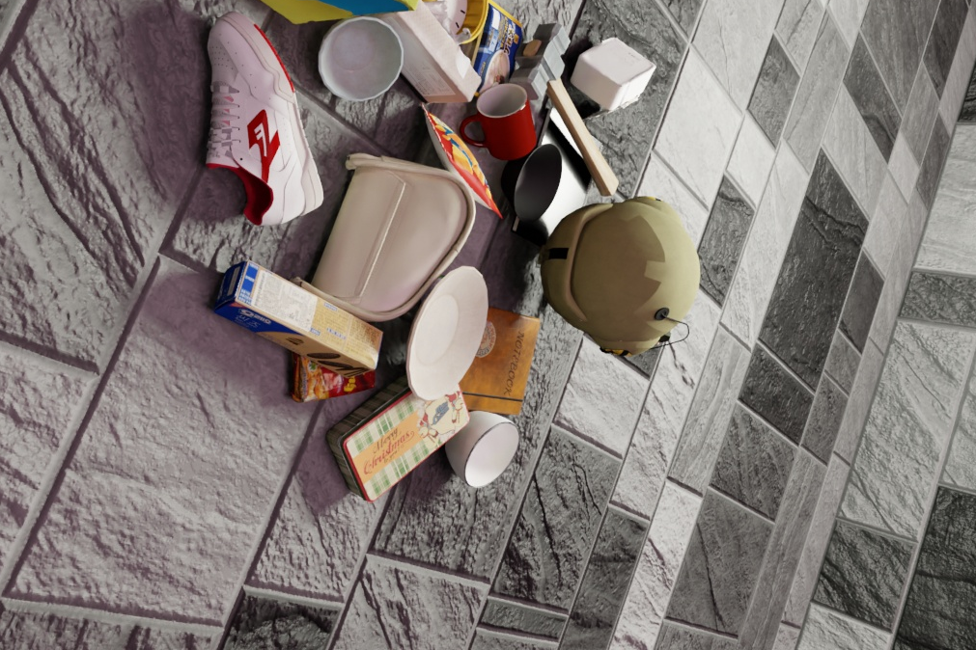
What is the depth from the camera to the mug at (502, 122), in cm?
127.1
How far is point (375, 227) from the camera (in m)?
1.090
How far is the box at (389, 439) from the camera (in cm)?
123.5
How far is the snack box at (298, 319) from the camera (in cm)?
106.1
